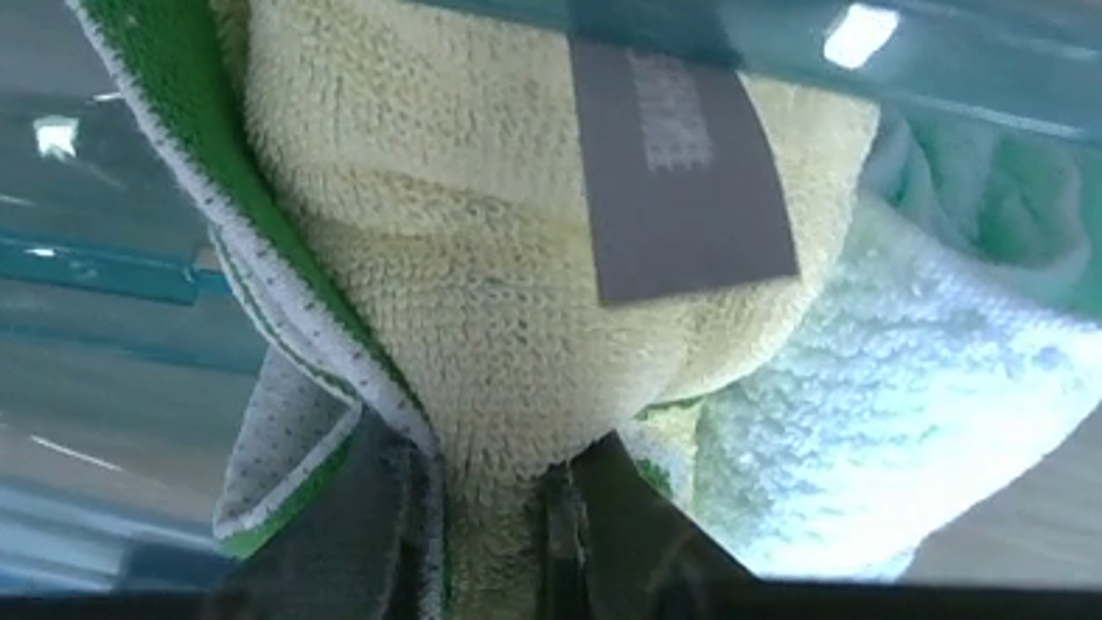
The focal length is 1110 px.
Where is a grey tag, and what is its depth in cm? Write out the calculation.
Pixel: (688, 217)
Edge pixels: (669, 56), (699, 290)
Size in the image = sqrt((699 - 669)**2 + (290 - 56)**2) = 236 px
True size ~ 2.3 cm
Depth = focal length * true size / size in the image = 1110 * 2.3 / 236 = 10.8 cm
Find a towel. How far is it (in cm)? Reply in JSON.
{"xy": [921, 315], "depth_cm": 13.8}
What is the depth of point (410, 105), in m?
0.102
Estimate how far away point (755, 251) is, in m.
0.107
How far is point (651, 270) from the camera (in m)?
0.104
